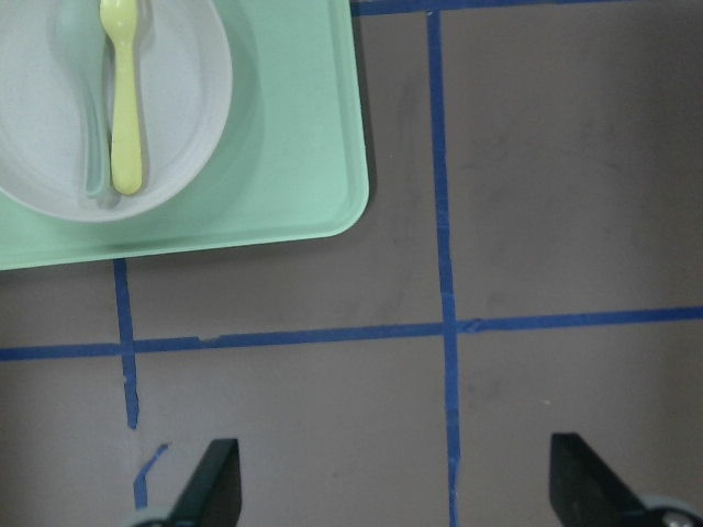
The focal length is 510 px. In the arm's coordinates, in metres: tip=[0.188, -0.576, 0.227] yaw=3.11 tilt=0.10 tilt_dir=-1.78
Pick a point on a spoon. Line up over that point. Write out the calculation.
Spoon: pixel (125, 167)
Where the gripper would land: (367, 338)
Offset right in the picture ≈ -0.169 m
Offset up in the picture ≈ 0.130 m
Picture right, in the arm's axes = (cos(yaw), sin(yaw)) = (cos(3.11), sin(3.11)) = (-1.000, 0.032)
Picture up, in the arm's axes = (-sin(yaw), cos(yaw)) = (-0.032, -1.000)
Move = offset right · picture right + offset up · picture up = -0.169 · (-1.000, 0.032) + 0.130 · (-0.032, -1.000) = (0.165, -0.135) m
New position = tip + move = (0.188, -0.576) + (0.165, -0.135) = (0.353, -0.711) m
Length of the move = √(0.165² + (-0.135)²) = 0.213 m
Lined up before moving (within 0.02 m)? 0.213 ≥ 0.02, so no
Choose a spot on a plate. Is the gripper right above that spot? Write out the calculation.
Plate: pixel (183, 57)
Where the gripper would land: (367, 338)
Offset right in the picture ≈ -0.128 m
Offset up in the picture ≈ 0.208 m
Picture right, in the arm's axes = (cos(yaw), sin(yaw)) = (cos(3.11), sin(3.11)) = (-1.000, 0.032)
Picture up, in the arm's axes = (-sin(yaw), cos(yaw)) = (-0.032, -1.000)
Move = offset right · picture right + offset up · picture up = -0.128 · (-1.000, 0.032) + 0.208 · (-0.032, -1.000) = (0.121, -0.212) m
New position = tip + move = (0.188, -0.576) + (0.121, -0.212) = (0.309, -0.788) m
Length of the move = √(0.121² + (-0.212)²) = 0.244 m
Lined up (within 0.02 m)? 0.244 ≥ 0.02, so no
